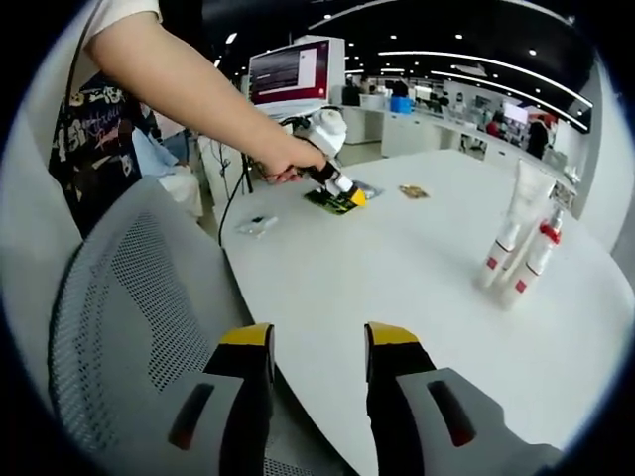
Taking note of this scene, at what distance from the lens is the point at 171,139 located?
64.93 inches

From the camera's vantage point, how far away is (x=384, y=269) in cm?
29.0

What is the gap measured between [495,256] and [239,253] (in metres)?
0.38

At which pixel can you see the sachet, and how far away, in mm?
(412, 190), 488 mm

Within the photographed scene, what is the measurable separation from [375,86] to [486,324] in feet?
18.58

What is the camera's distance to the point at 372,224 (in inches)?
14.87

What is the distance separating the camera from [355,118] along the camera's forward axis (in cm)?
332.8

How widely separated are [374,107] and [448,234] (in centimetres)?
334.5

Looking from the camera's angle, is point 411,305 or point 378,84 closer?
point 411,305

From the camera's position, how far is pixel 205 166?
152.3cm

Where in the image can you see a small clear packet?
[256, 226]

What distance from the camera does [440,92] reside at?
4.08 m

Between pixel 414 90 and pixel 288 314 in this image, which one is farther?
pixel 414 90

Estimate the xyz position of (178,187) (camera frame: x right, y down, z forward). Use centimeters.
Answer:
(-104.6, -34.6, 127.3)

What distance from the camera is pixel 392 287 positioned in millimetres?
264

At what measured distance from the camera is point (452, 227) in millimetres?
363

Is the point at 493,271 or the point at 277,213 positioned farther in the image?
the point at 277,213

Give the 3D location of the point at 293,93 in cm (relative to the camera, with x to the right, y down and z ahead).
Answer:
(-8.7, -46.8, 58.0)

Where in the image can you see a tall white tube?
(519,214)

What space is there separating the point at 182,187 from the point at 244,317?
1471 mm

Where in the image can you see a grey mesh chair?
(129,316)
